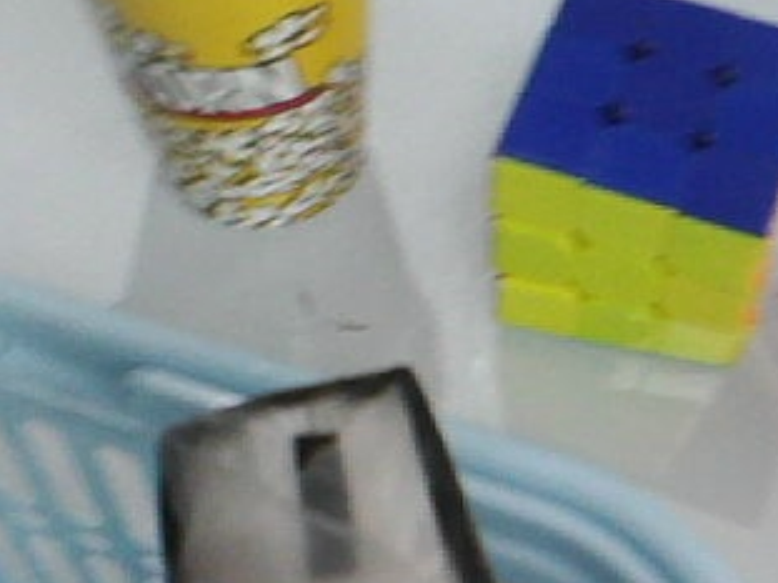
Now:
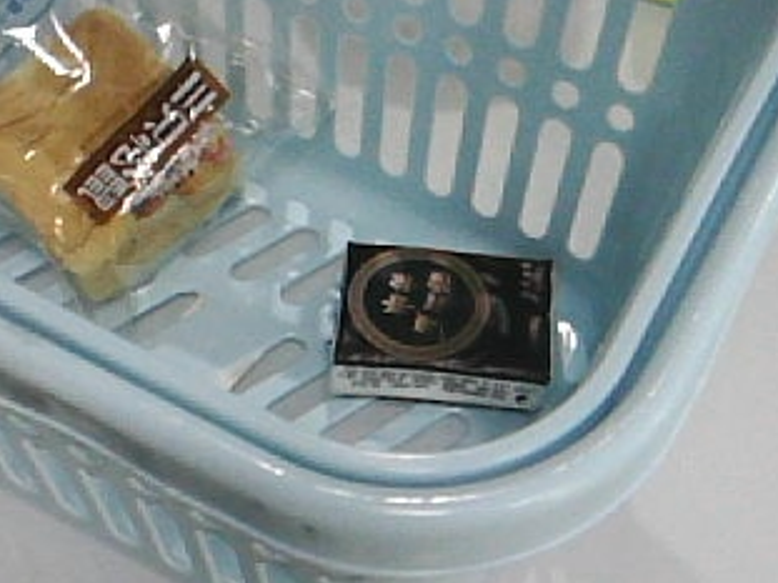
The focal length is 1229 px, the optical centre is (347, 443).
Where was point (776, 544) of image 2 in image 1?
out of view
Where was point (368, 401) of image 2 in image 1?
out of view
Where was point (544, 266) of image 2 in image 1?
out of view
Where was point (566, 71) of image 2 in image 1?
out of view
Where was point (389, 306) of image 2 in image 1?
out of view
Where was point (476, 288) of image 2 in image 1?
out of view
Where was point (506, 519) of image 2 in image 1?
out of view
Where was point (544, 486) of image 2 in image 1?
out of view
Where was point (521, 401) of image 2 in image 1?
out of view
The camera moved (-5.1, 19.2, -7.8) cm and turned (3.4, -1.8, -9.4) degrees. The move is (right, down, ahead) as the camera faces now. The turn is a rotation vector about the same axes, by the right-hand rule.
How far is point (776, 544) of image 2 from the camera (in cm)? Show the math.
Same point in image 1: out of view, so can't triangulate
Depth by eye ≈ 41.5 cm
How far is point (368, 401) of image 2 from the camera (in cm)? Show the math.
Same point in image 1: out of view, so can't triangulate
Depth by eye ≈ 43.3 cm
